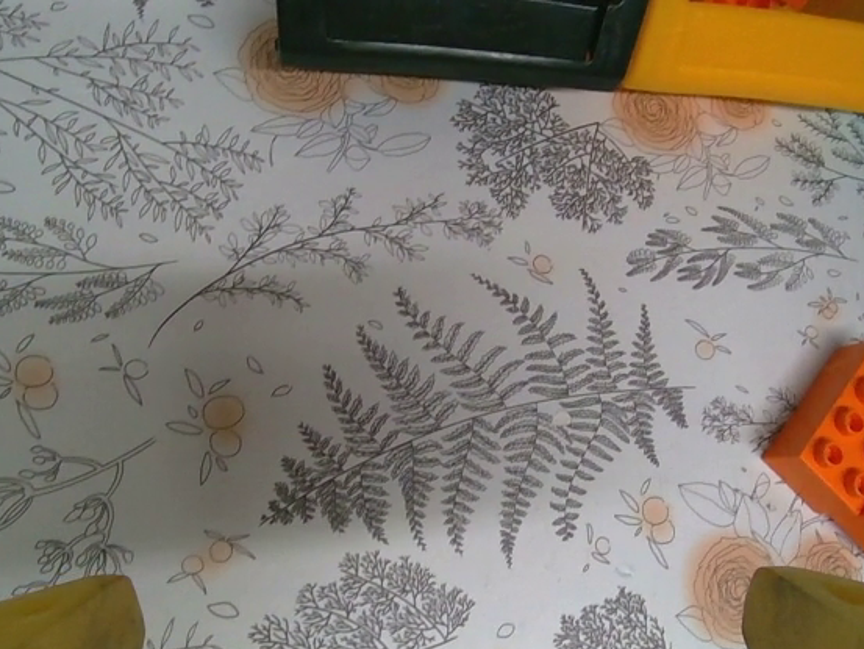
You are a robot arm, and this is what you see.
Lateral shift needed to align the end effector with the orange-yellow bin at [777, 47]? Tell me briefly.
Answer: 12.4 cm to the right, approximately.
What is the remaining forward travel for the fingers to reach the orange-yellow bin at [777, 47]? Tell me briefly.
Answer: 18.0 cm along the approach axis.
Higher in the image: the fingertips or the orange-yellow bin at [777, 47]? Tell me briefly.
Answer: The orange-yellow bin at [777, 47] is higher in the image.
